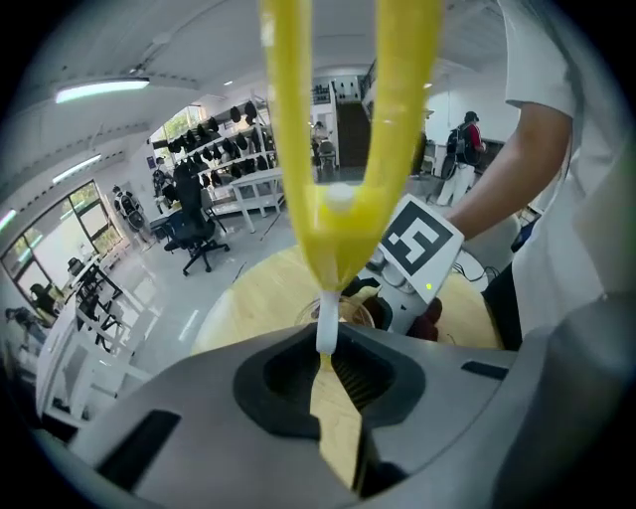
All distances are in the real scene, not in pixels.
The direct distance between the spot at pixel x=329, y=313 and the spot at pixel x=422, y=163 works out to 13.8 ft.
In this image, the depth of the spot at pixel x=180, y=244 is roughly 4.1 ft.
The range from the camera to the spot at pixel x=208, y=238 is 4.8 ft.
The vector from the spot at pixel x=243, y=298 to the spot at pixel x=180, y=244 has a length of 5.3 ft.
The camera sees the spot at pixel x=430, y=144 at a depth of 8.5 ft.
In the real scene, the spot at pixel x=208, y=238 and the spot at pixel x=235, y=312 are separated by 5.4 ft, point to point.
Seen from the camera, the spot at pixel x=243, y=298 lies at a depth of 1.0 ft.
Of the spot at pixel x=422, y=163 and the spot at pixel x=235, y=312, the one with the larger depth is the spot at pixel x=422, y=163.
